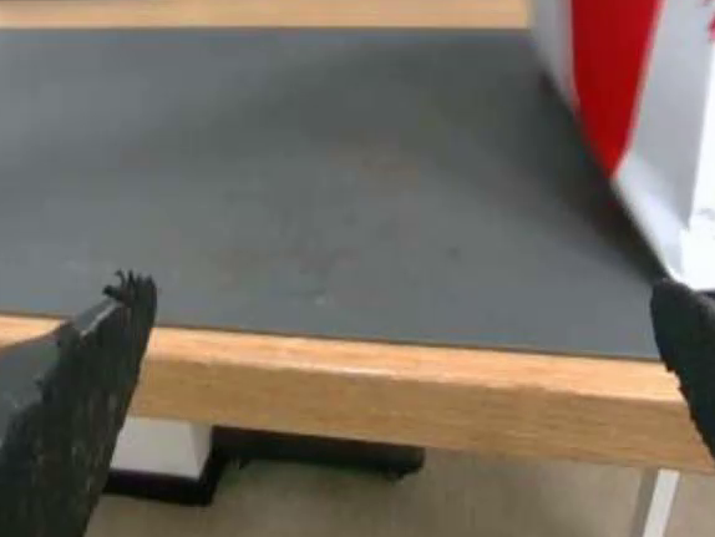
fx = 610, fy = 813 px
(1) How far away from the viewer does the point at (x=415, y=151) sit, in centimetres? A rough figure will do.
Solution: The camera is 34 cm from the point at (x=415, y=151).
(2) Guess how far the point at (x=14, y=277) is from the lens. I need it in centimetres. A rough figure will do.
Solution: Somewhere near 26 cm.
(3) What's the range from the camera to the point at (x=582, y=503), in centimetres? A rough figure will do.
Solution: Looks like 124 cm.
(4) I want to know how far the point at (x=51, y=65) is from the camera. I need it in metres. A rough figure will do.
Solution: Roughly 0.51 m.
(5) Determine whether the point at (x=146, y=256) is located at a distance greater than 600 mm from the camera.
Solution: no
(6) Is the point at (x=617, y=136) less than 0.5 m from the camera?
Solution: yes
